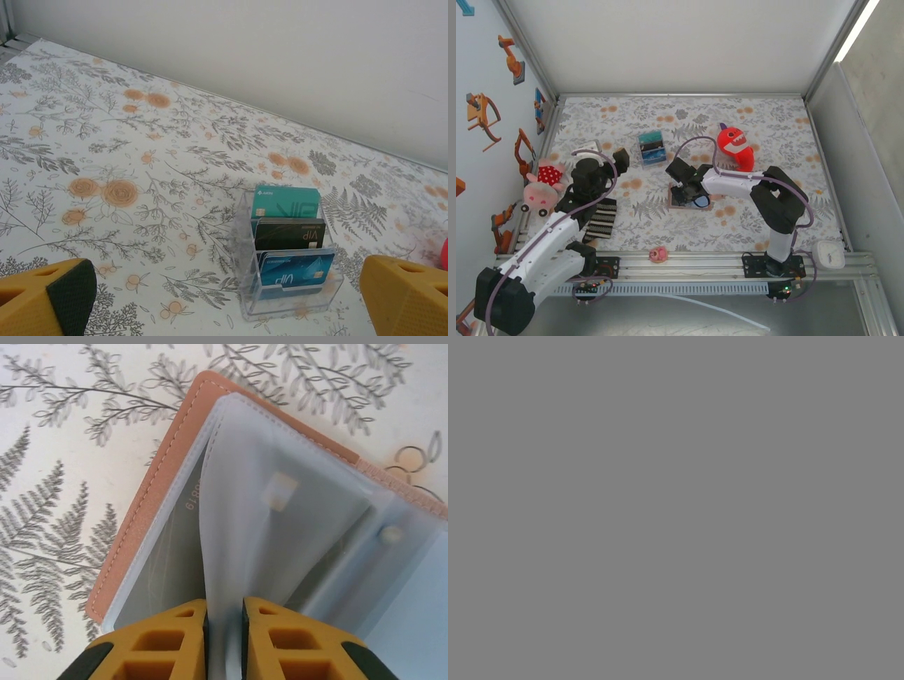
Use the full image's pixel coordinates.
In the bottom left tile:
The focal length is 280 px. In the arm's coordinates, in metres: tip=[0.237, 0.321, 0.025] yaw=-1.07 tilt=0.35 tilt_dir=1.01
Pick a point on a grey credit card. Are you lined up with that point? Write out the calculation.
Grey credit card: pixel (172, 554)
Spot straight below the gripper: (226, 612)
Gap right in the picture ≈ -0.020 m
Gap up in the picture ≈ 0.018 m
Picture right, in the arm's axes = (cos(yaw), sin(yaw)) = (cos(-1.07), sin(-1.07)) = (0.480, -0.877)
Picture up, in the arm's axes = (-sin(yaw), cos(yaw)) = (0.877, 0.480)
Move = gap right × picture right + gap up × picture up = -0.020 × (0.480, -0.877) + 0.018 × (0.877, 0.480) = (0.006, 0.026) m
Goal = tip + move = (0.237, 0.321) + (0.006, 0.026) = (0.243, 0.347) m
Length of the move = √(0.006² + 0.026²) = 0.027 m
Lined up (within 0.02 m)? 0.027 ≥ 0.02, so no
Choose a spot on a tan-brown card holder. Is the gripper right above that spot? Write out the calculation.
Tan-brown card holder: pixel (150, 485)
Spot straight below the gripper: (226, 612)
Gap right in the picture ≈ -0.029 m
Gap up in the picture ≈ 0.042 m
Picture right, in the arm's axes = (cos(yaw), sin(yaw)) = (cos(-1.07), sin(-1.07)) = (0.480, -0.877)
Picture up, in the arm's axes = (-sin(yaw), cos(yaw)) = (0.877, 0.480)
Move = gap right × picture right + gap up × picture up = -0.029 × (0.480, -0.877) + 0.042 × (0.877, 0.480) = (0.023, 0.046) m
Goal = tip + move = (0.237, 0.321) + (0.023, 0.046) = (0.260, 0.367) m
Length of the move = √(0.023² + 0.046²) = 0.051 m
Lined up (within 0.02 m)? 0.051 ≥ 0.02, so no
